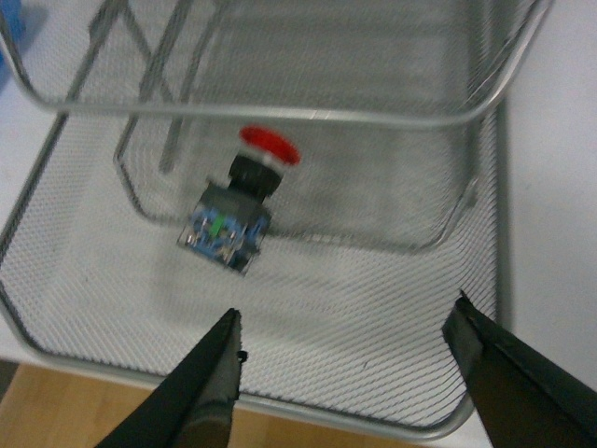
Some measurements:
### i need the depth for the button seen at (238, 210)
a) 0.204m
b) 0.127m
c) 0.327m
a

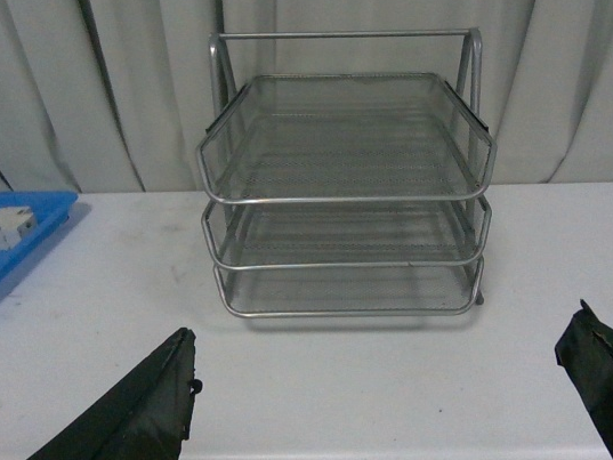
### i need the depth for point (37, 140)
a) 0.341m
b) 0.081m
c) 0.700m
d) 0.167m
c

